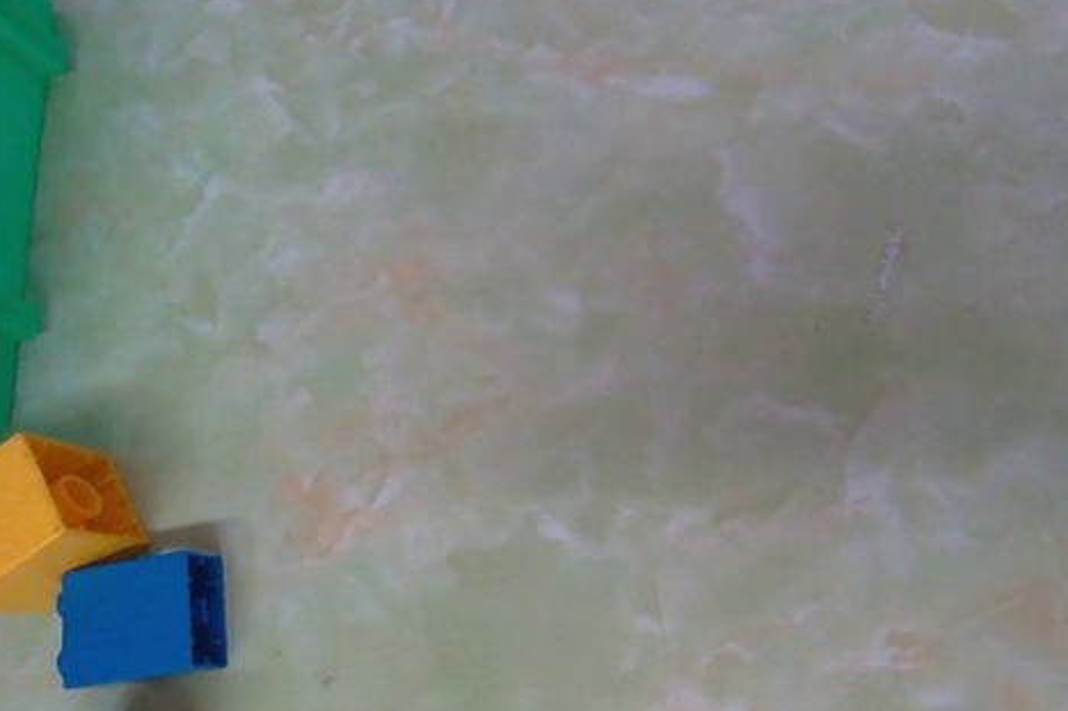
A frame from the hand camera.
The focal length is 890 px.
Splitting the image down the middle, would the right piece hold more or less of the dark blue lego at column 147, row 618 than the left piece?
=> less
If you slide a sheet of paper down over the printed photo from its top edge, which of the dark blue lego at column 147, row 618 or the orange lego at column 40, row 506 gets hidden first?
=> the orange lego
